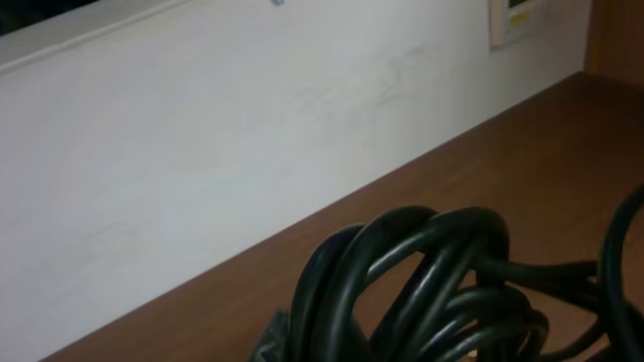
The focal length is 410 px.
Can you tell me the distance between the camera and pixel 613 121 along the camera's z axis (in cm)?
66.3

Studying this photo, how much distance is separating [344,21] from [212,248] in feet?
1.26

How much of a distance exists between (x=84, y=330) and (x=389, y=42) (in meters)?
0.62

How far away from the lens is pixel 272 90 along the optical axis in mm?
553

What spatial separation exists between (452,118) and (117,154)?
53.8cm

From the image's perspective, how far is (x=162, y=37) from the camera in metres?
0.47

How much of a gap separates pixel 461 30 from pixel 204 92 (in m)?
0.41

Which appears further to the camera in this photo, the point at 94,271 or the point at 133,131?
the point at 94,271

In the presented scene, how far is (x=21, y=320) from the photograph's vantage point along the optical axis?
0.54 meters

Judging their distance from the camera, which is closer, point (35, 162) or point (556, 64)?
point (35, 162)

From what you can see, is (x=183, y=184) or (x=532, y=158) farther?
(x=532, y=158)

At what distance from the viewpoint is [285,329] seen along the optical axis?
0.08 metres

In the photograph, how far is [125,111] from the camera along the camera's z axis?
48.5cm

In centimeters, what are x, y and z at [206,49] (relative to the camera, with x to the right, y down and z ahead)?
(-14.2, -16.1, 49.5)

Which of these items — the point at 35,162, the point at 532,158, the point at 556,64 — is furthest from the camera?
the point at 556,64

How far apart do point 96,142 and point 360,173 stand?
15.41 inches

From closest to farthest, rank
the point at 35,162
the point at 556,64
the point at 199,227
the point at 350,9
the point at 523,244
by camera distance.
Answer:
the point at 35,162 → the point at 523,244 → the point at 350,9 → the point at 199,227 → the point at 556,64

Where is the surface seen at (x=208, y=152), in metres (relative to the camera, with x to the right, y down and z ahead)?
(-0.155, -0.039, 0.552)

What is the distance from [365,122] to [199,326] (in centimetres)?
38.7

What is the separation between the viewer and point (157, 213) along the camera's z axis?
0.56m

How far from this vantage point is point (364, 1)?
557 mm

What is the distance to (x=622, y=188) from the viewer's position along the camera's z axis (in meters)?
0.55

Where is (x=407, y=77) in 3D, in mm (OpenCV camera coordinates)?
(135, -163, 641)
